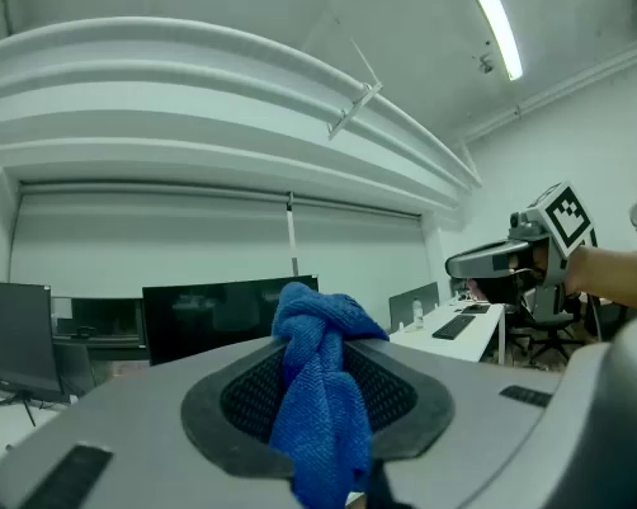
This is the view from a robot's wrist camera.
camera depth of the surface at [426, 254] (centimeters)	218
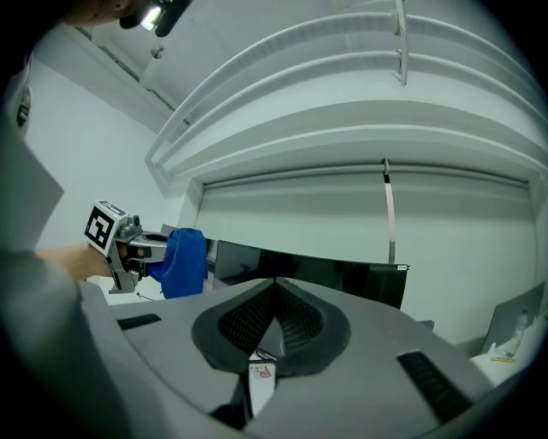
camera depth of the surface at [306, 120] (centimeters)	73
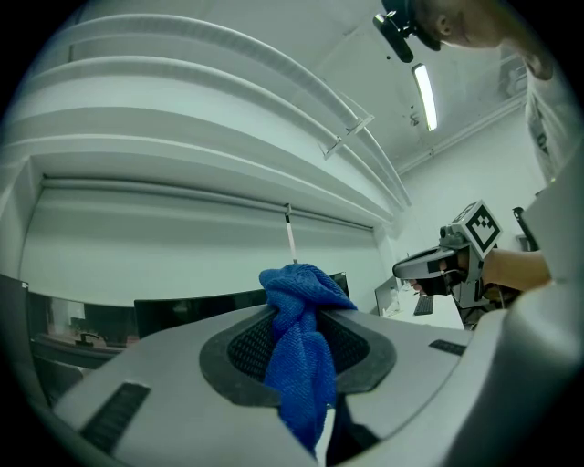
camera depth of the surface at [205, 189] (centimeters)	73
